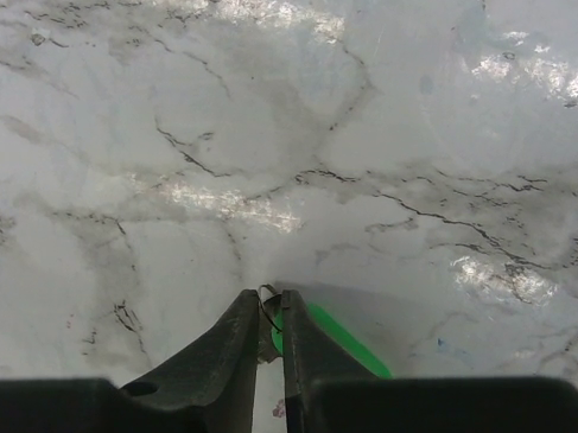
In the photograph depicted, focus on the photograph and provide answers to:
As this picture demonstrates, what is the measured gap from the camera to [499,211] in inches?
5.40

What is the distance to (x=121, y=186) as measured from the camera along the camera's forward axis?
16.3 centimetres

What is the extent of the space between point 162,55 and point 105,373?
0.126 metres

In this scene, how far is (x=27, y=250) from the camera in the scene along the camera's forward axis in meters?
0.180

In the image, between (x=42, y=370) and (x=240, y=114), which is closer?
(x=240, y=114)

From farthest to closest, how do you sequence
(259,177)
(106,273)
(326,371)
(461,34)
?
(106,273) > (259,177) > (461,34) > (326,371)

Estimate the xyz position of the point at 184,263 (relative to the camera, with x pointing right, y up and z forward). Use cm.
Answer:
(-3.7, -1.7, 16.5)

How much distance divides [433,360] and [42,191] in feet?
0.497

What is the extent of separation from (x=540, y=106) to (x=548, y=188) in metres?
0.023

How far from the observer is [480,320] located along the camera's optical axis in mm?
146

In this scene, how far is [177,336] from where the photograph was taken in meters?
0.174

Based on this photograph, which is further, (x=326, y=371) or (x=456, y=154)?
(x=456, y=154)

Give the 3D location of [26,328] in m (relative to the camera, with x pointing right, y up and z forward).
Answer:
(-0.109, -0.046, 0.190)

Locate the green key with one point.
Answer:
(344, 335)

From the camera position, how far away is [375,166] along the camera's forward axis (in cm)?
14.2

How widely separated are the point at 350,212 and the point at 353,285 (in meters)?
0.024

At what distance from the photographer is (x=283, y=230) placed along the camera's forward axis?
0.505ft

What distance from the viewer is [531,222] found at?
0.136 m
